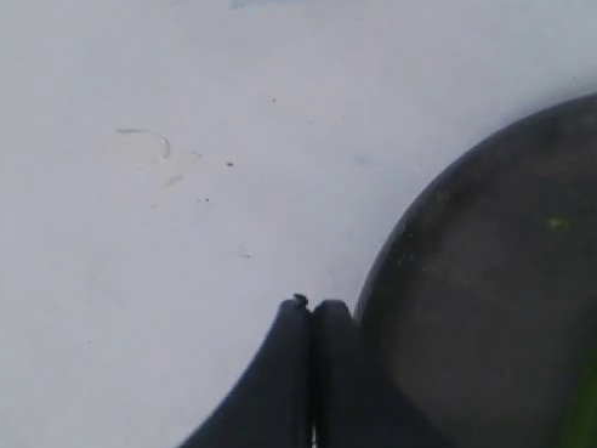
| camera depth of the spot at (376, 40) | 29.7 centimeters |
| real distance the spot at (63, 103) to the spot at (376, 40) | 17.5 centimeters |
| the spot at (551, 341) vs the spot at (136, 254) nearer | the spot at (551, 341) |
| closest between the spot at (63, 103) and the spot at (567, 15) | the spot at (567, 15) |
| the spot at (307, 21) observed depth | 31.3 centimeters |
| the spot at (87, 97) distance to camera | 32.9 centimeters |
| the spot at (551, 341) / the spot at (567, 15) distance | 15.4 centimeters |
